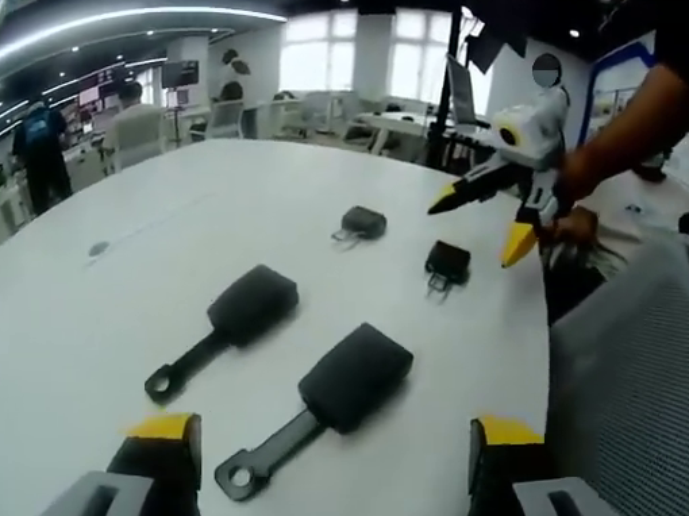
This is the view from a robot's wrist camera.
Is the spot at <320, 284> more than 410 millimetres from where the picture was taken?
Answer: no
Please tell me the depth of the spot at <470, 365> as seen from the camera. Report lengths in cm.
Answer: 22.2 centimetres
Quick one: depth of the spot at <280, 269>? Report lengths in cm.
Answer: 31.8 centimetres
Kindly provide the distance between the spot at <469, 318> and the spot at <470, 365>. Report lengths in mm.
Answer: 62 millimetres
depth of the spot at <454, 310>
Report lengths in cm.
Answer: 28.1 centimetres
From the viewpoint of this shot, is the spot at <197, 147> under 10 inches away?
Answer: no
